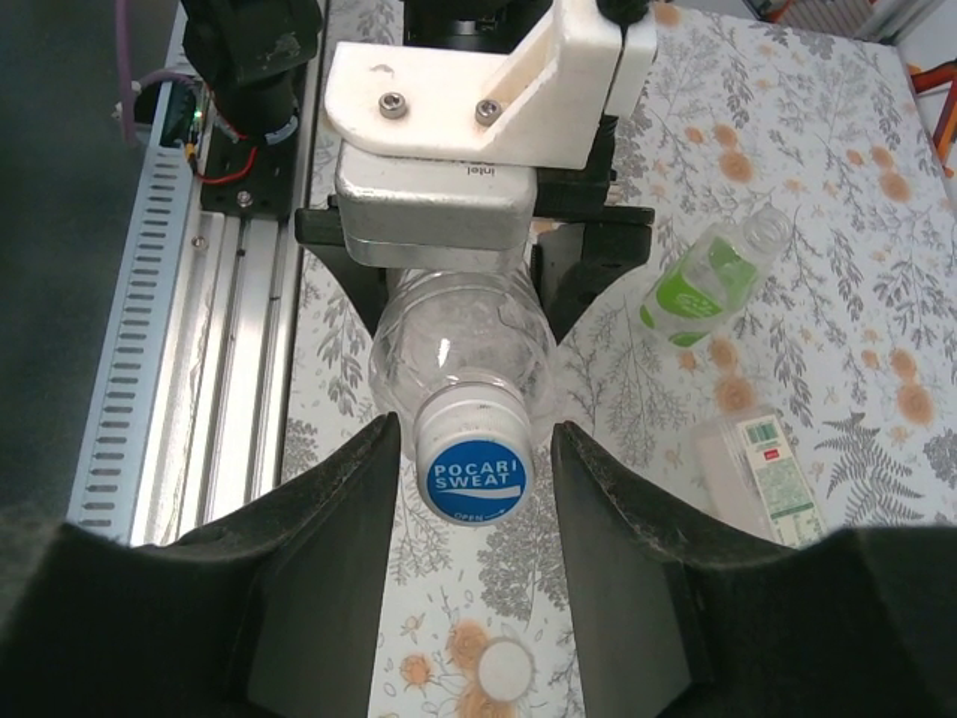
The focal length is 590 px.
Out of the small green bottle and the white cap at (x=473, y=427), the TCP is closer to the white cap.
